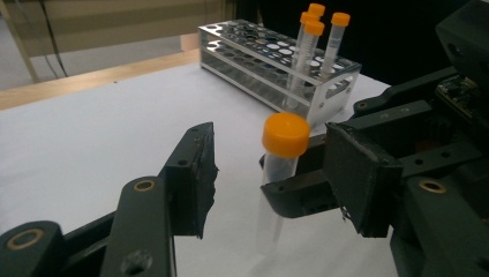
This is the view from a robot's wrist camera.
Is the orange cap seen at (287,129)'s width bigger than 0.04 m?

no

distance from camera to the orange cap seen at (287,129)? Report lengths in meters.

0.112 m

